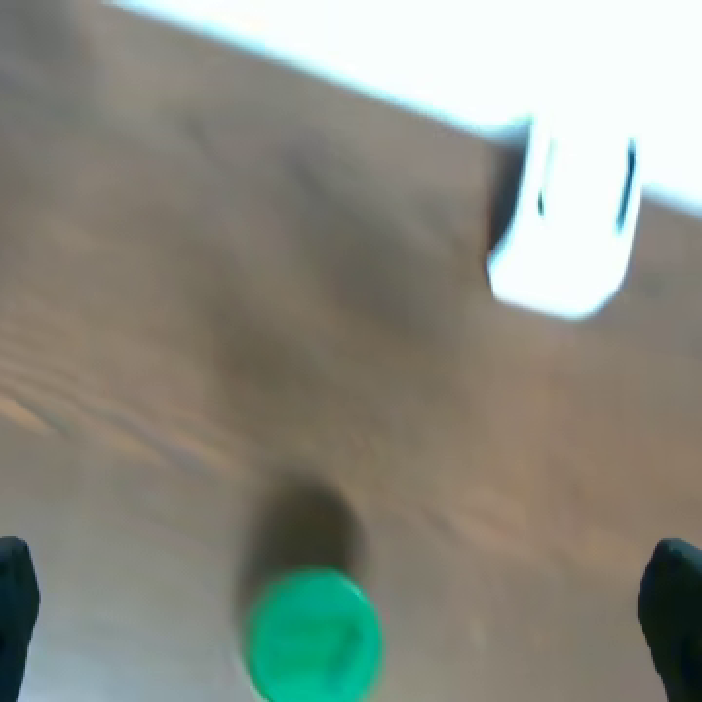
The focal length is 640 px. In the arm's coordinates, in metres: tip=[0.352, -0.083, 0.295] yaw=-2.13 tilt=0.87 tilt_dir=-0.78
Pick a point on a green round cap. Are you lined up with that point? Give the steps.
Green round cap: at (312, 636)
Going straight down, the gripper lands at: (192, 599)
Offset right in the image ≈ 0.053 m
Offset up in the image ≈ -0.017 m
Image right, in the arm's axes = (cos(yaw), sin(yaw)) = (cos(-2.13), sin(-2.13)) = (-0.531, -0.848)
Image up, in the arm's axes = (-sin(yaw), cos(yaw)) = (0.848, -0.531)
Move = offset right · image right + offset up · image up = 0.053 · (-0.531, -0.848) + (-0.017) · (0.848, -0.531) = (-0.043, -0.036) m
Goal = tip + move = (0.352, -0.083) + (-0.043, -0.036) = (0.309, -0.119) m
Length of the move = √((-0.043)² + (-0.036)²) = 0.056 m
Lined up (within 0.02 m)? 0.056 ≥ 0.02, so no
